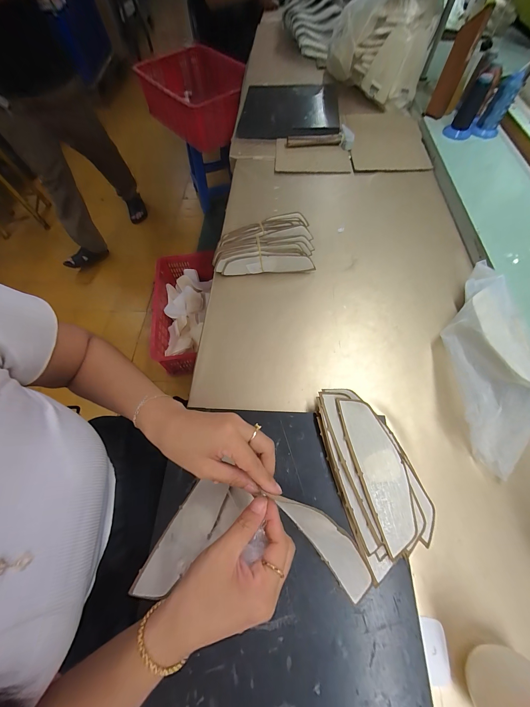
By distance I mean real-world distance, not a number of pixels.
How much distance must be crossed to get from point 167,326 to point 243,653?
45.95 inches

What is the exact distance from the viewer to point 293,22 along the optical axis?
3.260 ft

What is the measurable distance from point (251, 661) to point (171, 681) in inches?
3.16

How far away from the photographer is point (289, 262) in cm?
49.4

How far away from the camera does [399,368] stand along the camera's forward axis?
0.42 m

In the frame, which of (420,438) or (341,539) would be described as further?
(420,438)

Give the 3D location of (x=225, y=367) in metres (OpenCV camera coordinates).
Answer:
(-0.064, 0.022, 0.414)

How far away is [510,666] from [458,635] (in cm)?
4.1

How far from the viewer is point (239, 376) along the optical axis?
408mm

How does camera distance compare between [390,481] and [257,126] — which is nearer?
[390,481]

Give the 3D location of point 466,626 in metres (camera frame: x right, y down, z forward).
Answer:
(0.223, 0.301, 0.280)

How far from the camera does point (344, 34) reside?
0.74 meters

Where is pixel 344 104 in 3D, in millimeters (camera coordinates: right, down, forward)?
(252, -793, 809)

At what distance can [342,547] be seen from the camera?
0.892 ft

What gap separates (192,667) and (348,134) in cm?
106.4

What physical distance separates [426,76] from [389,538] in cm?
128.0

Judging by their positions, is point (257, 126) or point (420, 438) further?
point (257, 126)

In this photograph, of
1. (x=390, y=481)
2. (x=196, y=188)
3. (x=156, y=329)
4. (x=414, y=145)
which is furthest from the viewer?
(x=196, y=188)

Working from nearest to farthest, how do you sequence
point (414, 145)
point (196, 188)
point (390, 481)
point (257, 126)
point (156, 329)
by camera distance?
point (390, 481)
point (414, 145)
point (257, 126)
point (156, 329)
point (196, 188)

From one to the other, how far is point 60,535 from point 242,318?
1.199ft

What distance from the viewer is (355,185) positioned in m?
0.67

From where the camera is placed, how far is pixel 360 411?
1.088ft

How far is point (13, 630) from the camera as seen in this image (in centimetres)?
16.8
